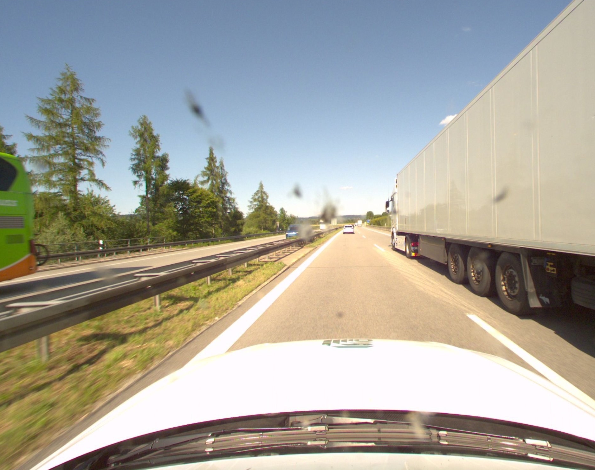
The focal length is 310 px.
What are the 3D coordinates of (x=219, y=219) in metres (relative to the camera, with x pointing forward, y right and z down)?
(40.60, -9.42, -2.00)

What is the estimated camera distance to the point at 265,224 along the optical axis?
72.3m

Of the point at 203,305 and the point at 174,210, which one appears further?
the point at 174,210

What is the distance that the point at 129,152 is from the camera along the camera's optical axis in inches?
1295

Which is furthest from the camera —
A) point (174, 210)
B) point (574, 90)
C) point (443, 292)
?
point (174, 210)

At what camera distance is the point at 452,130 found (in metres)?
6.86

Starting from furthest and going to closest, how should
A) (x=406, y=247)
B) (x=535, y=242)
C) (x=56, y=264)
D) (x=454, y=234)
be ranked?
(x=406, y=247)
(x=56, y=264)
(x=454, y=234)
(x=535, y=242)

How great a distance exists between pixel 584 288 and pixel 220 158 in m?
51.4

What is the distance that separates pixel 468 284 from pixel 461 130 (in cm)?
337

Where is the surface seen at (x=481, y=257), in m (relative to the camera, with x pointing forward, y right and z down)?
(5.90, 3.84, 0.47)

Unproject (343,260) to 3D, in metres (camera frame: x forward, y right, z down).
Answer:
(12.73, 2.01, 1.03)

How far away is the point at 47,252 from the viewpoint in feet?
36.3

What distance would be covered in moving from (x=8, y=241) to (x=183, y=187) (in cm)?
2816

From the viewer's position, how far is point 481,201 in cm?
540

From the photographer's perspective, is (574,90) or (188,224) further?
(188,224)

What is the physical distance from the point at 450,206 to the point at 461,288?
6.62 feet

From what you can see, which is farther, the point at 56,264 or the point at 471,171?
the point at 56,264

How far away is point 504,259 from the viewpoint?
15.7 ft

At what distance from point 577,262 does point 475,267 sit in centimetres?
289

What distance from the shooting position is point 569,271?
3209 millimetres

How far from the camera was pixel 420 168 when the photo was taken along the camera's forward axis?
391 inches

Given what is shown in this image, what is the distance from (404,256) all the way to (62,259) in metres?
12.5

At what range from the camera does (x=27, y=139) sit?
26.2 metres
